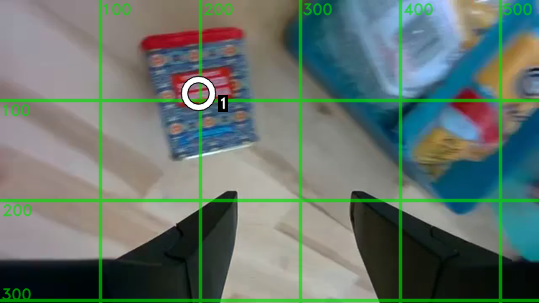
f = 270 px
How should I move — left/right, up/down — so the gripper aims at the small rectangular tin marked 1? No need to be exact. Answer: Left by 6 cm, up by 3 cm.
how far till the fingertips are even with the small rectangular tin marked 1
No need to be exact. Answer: 9 cm.
